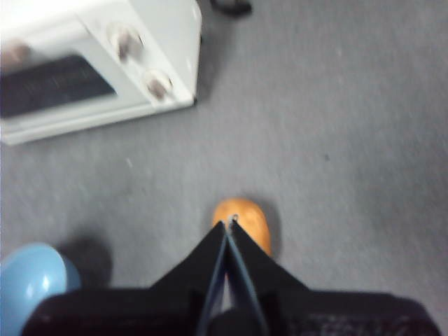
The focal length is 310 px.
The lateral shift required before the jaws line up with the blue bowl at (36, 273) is 25 cm to the left.
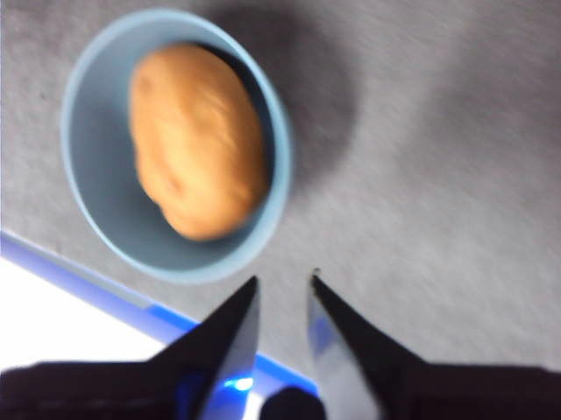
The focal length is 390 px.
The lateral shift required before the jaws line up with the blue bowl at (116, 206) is 9 cm to the left.
